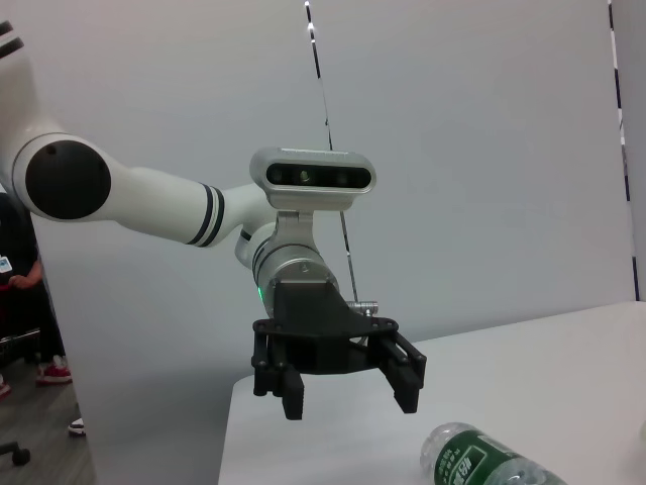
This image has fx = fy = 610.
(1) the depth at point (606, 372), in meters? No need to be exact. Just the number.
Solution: 0.69
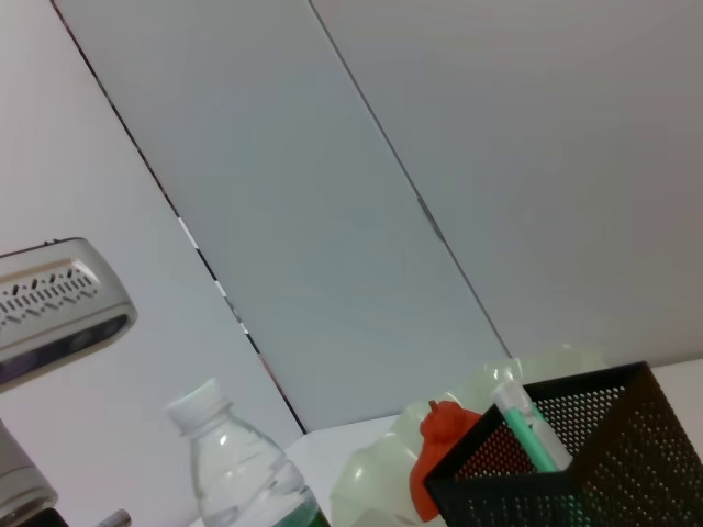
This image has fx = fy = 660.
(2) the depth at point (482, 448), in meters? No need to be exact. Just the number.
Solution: 0.29
